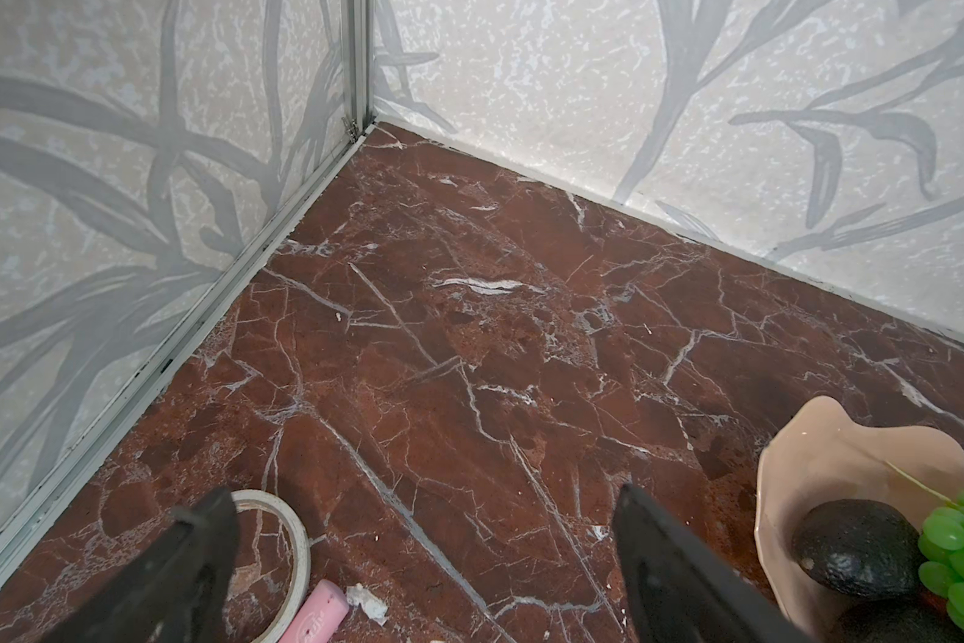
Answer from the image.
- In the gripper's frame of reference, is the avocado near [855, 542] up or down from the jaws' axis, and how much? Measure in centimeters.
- 19.9 centimeters down
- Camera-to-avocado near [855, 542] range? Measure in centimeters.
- About 28.8 centimeters
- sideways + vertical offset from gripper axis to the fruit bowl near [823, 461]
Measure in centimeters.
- 33.8 centimeters right, then 19.7 centimeters down
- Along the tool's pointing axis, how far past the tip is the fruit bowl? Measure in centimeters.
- About 17.7 centimeters
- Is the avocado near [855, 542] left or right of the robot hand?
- Right
